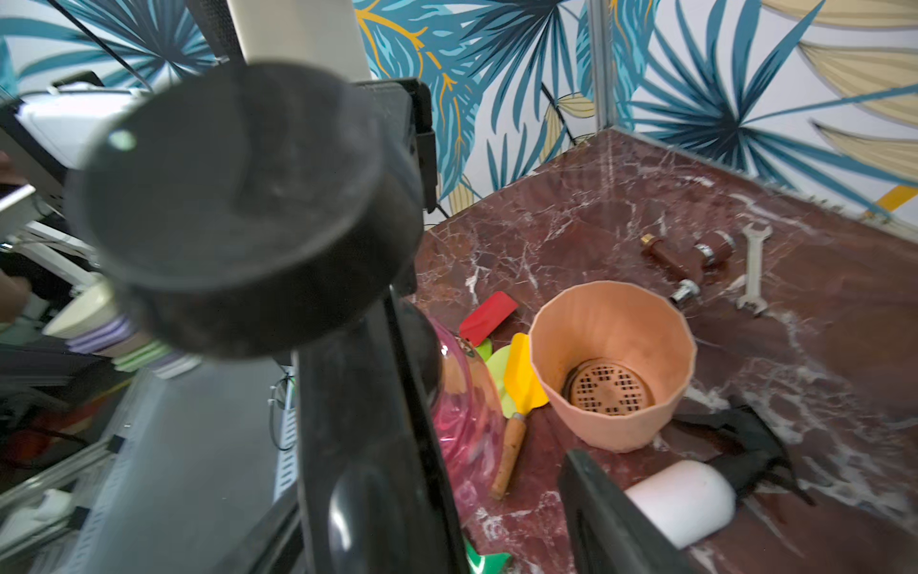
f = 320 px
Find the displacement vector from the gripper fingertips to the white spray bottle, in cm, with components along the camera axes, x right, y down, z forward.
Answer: (18.9, 11.8, 17.1)
